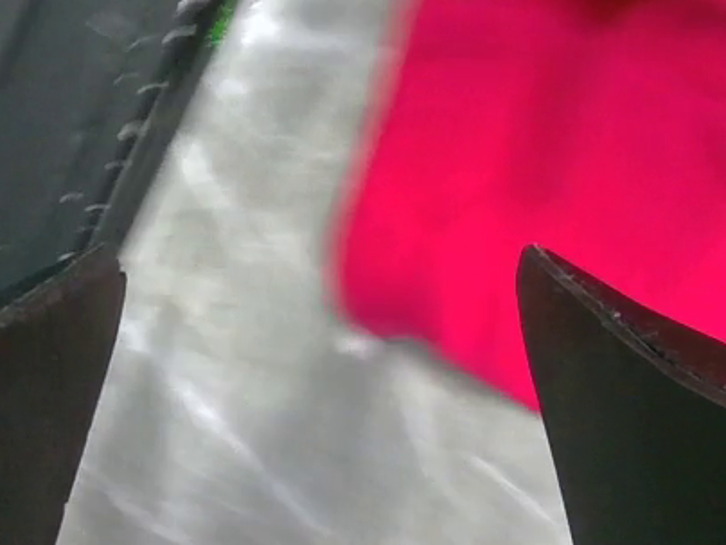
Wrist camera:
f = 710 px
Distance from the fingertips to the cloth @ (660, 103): 4.9 inches.
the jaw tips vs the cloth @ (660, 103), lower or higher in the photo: Lower.
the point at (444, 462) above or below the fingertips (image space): Below.
